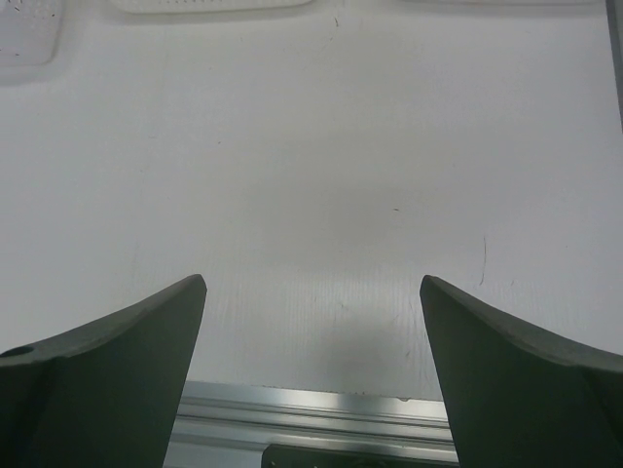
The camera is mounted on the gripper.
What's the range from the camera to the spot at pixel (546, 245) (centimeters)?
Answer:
about 36.5 cm
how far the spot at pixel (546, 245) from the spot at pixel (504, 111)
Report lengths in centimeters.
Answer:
about 14.8 cm
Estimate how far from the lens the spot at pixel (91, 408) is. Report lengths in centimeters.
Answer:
about 7.2 cm
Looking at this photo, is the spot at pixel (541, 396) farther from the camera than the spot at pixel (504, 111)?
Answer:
no
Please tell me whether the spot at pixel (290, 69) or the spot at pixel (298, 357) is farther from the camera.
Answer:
the spot at pixel (290, 69)
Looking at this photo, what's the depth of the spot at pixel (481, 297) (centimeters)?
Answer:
about 36.1 cm
